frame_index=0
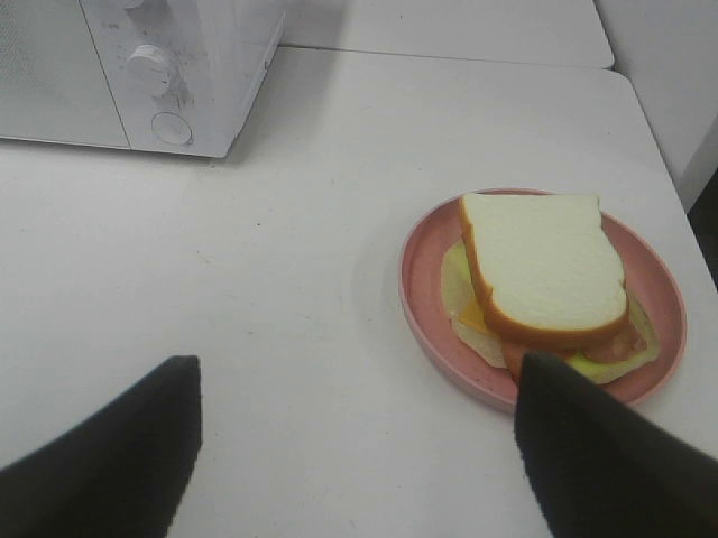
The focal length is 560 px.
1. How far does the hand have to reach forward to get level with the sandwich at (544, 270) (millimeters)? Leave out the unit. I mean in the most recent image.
261
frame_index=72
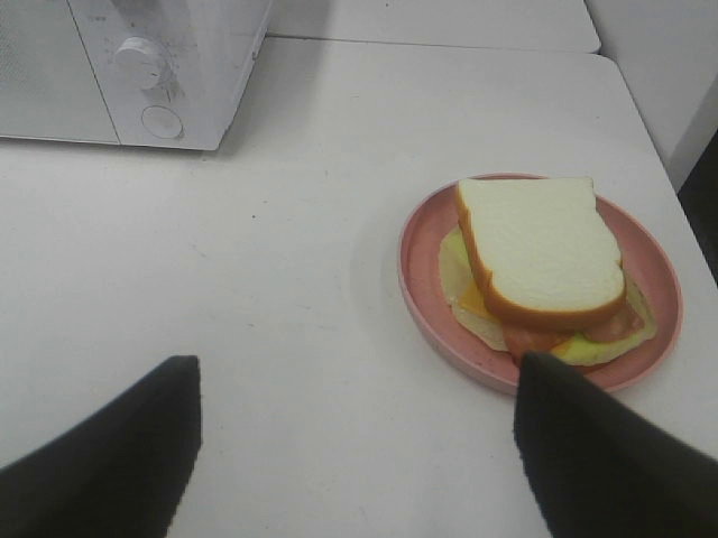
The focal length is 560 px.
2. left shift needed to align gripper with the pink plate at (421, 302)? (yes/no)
no
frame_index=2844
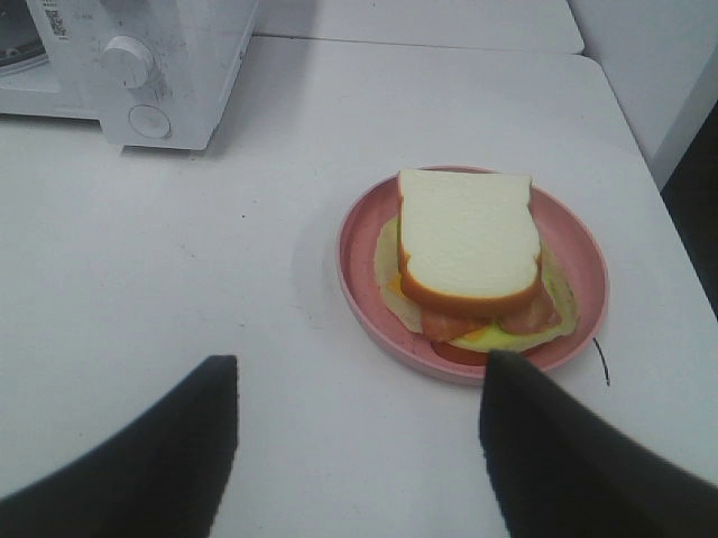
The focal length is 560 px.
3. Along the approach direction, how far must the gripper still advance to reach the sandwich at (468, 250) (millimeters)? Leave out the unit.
271
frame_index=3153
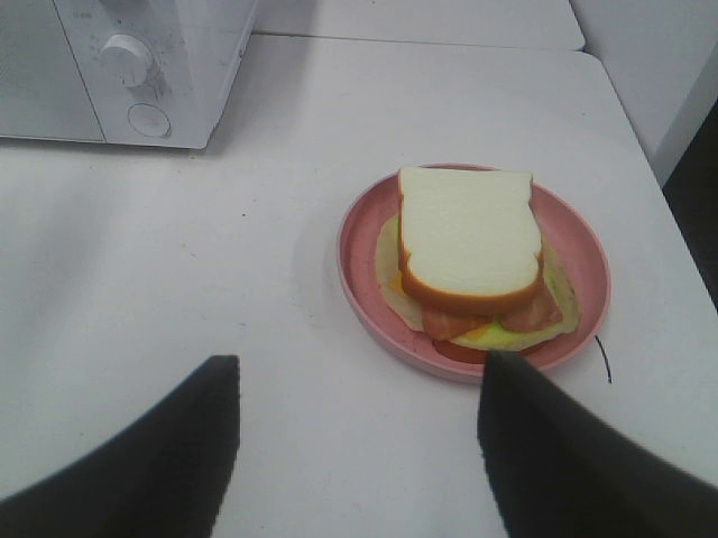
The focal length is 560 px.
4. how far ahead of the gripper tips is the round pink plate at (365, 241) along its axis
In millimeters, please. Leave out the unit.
320
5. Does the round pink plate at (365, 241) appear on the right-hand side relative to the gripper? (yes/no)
yes
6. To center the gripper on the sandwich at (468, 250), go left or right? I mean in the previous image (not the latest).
right
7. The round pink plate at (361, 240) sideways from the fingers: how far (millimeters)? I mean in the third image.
9 right
